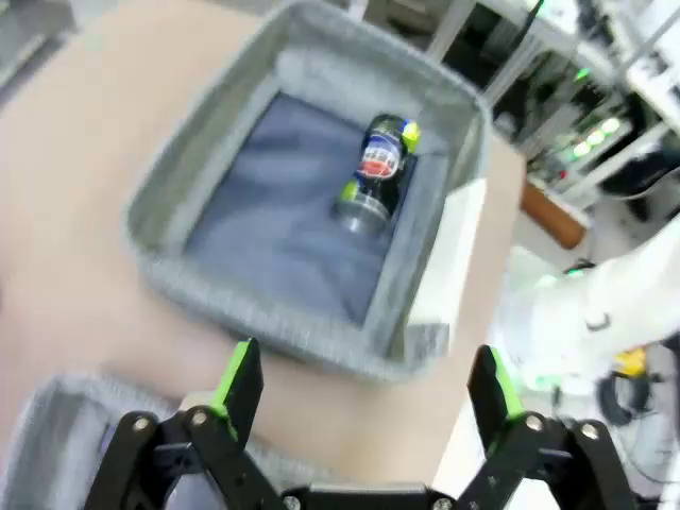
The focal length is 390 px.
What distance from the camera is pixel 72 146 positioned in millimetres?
311

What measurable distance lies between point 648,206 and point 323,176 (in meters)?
2.475

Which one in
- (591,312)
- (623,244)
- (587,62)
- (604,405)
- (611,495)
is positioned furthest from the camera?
(623,244)

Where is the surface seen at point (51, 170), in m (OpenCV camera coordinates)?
(-0.284, -0.089, 0.297)

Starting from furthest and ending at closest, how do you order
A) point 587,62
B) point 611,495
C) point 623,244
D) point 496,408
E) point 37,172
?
point 623,244 > point 587,62 > point 37,172 > point 496,408 > point 611,495

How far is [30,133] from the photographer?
30.1 centimetres

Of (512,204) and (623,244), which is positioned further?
(623,244)

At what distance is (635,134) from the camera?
1197mm

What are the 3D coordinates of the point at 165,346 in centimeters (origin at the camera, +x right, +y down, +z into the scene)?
(-13.9, 6.9, 28.0)

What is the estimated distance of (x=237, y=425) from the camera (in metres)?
0.110

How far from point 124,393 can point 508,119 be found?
62.13 inches

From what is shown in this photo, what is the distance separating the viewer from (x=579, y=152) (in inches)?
56.38

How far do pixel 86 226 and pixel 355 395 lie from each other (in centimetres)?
27.8

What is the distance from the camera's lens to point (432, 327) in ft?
0.844

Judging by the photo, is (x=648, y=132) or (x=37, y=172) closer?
(x=37, y=172)

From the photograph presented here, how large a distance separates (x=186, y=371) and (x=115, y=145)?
22.9 centimetres

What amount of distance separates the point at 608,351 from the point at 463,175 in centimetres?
29.9

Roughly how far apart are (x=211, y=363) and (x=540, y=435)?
0.255m

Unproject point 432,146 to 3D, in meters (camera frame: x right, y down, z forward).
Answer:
(0.100, -0.123, 0.395)

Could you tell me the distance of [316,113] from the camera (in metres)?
0.381

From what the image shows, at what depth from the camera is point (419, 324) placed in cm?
27.4

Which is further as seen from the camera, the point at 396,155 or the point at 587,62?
the point at 587,62

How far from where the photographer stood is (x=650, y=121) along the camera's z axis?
1.103m
